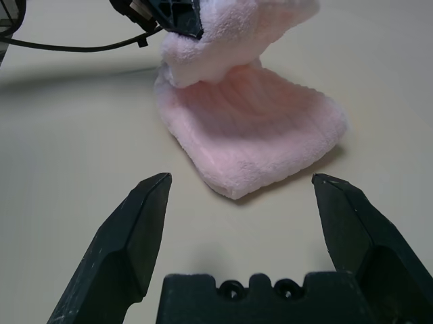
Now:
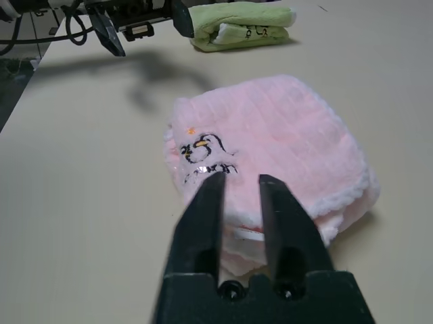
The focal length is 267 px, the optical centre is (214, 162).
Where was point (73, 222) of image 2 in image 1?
[77, 180]
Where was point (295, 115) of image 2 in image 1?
moved
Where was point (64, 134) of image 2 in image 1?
[49, 106]
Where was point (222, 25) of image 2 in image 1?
out of view
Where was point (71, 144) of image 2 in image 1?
[59, 114]
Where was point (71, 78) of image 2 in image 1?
[43, 55]
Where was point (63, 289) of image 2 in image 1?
[81, 234]
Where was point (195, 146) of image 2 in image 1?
moved
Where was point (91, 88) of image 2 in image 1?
[68, 64]
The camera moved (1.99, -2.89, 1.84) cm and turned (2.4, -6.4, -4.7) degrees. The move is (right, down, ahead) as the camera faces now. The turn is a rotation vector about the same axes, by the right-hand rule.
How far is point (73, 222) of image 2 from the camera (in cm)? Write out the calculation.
Match in image 1: (77, 180)
Lens distortion: small
With the camera's turn undone = (77, 180) rotated by (-2.4, 6.4, 4.7) degrees = (111, 181)
Parallax in y = 181 - 222 = -41 px
Pixels from centre = 181 - 162 = 19 px
Depth = (focal length * move down - pixels from centre * move ahead) / parallax = (267 * (-2.89) - 19 * 1.84) / (-41) = (-771.63 - 34.96) / (-41) = -806.59 / (-41) = 19.7 cm
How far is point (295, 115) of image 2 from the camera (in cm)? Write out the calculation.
Match in image 1: it moved, so can't triangulate
Depth: about 21.9 cm
